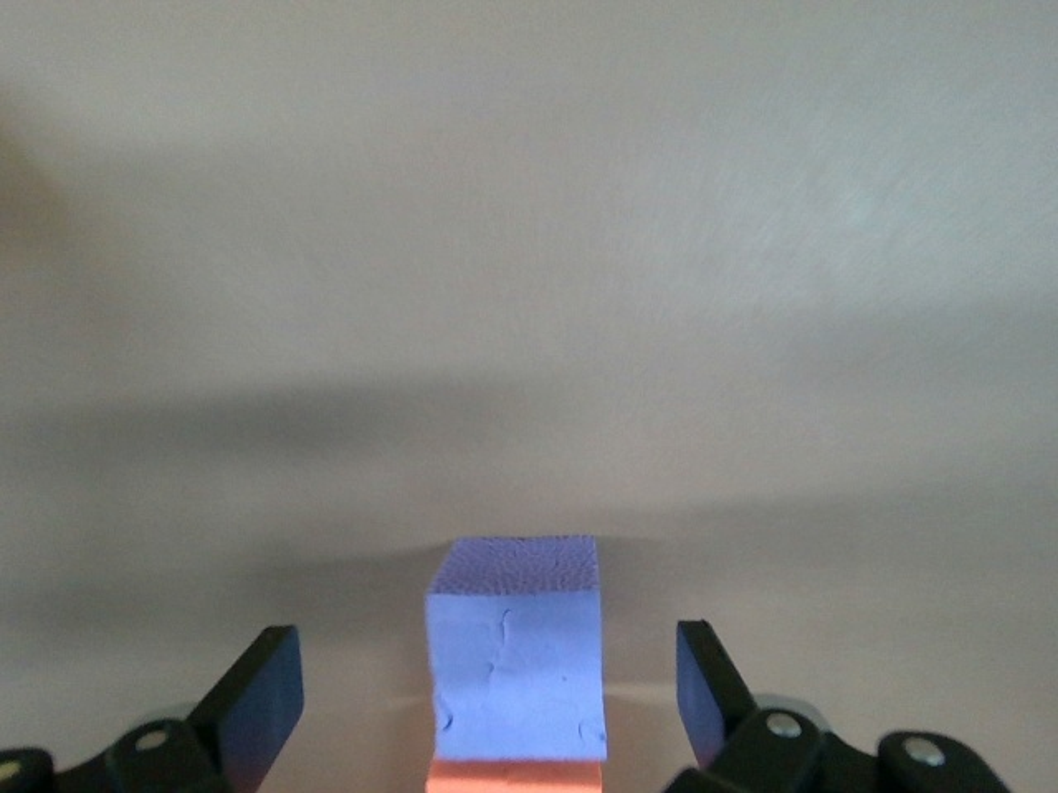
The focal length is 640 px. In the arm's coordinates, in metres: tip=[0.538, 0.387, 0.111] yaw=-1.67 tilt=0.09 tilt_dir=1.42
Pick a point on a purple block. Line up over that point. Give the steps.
Purple block: pixel (513, 603)
Going straight down, the gripper lands at: (528, 510)
Error right in the picture ≈ -0.001 m
Error up in the picture ≈ -0.015 m
Picture right, in the arm's axes = (cos(yaw), sin(yaw)) = (cos(-1.67), sin(-1.67)) = (-0.099, -0.995)
Picture up, in the arm's axes = (-sin(yaw), cos(yaw)) = (0.995, -0.099)
Move = error right × picture right + error up × picture up = -0.001 × (-0.099, -0.995) + (-0.015) × (0.995, -0.099) = (-0.015, 0.002) m
Target = tip + move = (0.538, 0.387) + (-0.015, 0.002) = (0.523, 0.389) m
Length of the move = √((-0.015)² + 0.002²) = 0.015 m
Lined up to begin with (within 0.02 m)? 0.015 < 0.02, so yes
